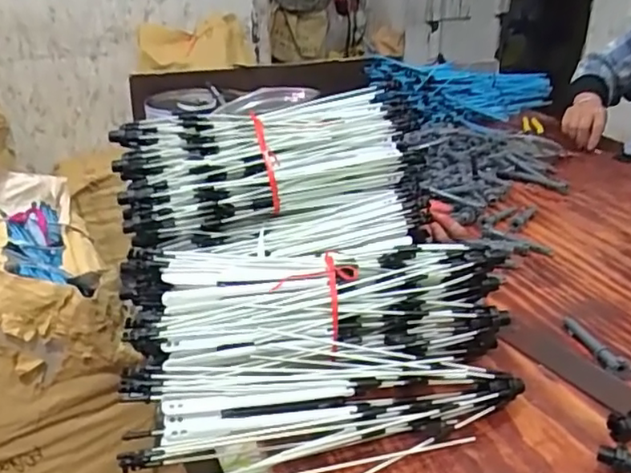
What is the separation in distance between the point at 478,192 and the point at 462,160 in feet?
0.44

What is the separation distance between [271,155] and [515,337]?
0.32 m

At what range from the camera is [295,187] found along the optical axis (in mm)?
667

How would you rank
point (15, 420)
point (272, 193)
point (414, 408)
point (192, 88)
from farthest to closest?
point (192, 88) > point (15, 420) > point (272, 193) > point (414, 408)

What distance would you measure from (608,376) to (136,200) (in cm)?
48.9

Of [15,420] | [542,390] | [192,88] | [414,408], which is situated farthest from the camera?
[192,88]

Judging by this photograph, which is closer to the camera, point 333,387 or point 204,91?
point 333,387

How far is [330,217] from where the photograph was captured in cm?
66.7

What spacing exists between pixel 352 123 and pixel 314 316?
0.852 feet

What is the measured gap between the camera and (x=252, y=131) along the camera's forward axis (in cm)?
67.1

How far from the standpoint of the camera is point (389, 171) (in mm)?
684

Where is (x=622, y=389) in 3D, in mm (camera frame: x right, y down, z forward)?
(271, 135, 532)

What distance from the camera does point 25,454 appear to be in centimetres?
80.3

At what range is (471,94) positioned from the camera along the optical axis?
148.6 cm

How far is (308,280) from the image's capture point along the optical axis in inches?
20.86

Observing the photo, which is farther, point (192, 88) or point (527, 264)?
point (192, 88)

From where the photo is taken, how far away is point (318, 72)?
4.959ft

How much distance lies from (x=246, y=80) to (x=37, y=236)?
648 millimetres

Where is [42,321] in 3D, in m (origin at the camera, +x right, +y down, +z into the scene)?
(-0.312, 0.098, 0.709)

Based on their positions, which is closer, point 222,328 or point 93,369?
point 222,328

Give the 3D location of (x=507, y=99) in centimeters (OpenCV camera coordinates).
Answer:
(51.2, -36.6, 161.2)

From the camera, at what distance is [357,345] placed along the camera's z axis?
52.9cm

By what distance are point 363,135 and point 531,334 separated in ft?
0.92
